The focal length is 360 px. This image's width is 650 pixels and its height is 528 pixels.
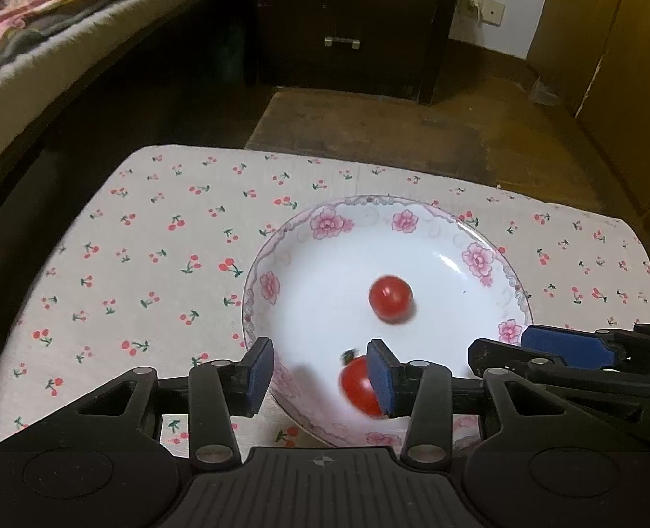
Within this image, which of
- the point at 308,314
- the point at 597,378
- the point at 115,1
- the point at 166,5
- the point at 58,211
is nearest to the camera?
the point at 597,378

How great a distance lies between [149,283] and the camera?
243 millimetres

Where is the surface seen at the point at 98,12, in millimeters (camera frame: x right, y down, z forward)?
(-271, -301, 288)

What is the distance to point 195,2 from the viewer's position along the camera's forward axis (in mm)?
519

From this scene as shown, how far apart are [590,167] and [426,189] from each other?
860 mm

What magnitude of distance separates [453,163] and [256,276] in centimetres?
27.0

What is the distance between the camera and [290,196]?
0.308 meters

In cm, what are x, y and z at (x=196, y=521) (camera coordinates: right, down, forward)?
(-2.0, 4.0, 4.3)

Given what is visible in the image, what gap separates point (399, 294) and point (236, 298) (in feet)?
0.362

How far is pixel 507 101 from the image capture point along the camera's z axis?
41.94 inches

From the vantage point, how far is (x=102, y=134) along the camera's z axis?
0.349 metres

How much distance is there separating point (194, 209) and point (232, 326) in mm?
118

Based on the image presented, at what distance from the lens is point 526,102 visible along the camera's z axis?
1.092 m

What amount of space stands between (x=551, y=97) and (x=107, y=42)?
1273 mm

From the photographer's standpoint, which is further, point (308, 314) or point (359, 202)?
point (359, 202)

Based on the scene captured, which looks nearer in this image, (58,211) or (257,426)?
(257,426)

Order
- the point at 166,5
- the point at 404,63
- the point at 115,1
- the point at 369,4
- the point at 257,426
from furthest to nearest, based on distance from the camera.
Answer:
the point at 404,63
the point at 369,4
the point at 166,5
the point at 115,1
the point at 257,426

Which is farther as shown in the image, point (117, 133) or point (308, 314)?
point (117, 133)

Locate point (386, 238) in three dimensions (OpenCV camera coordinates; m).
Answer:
(0.047, -0.019, 0.270)

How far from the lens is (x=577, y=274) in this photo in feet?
0.906

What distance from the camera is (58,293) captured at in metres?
0.226

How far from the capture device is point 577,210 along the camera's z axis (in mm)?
318

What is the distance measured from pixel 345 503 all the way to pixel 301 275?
19.9 cm
